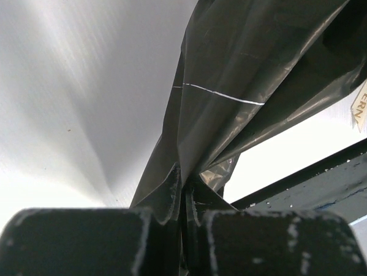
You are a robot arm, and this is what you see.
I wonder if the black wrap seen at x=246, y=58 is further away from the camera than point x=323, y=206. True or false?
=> False
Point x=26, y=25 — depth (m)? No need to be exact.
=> 0.15
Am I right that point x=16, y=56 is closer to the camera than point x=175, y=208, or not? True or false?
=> False
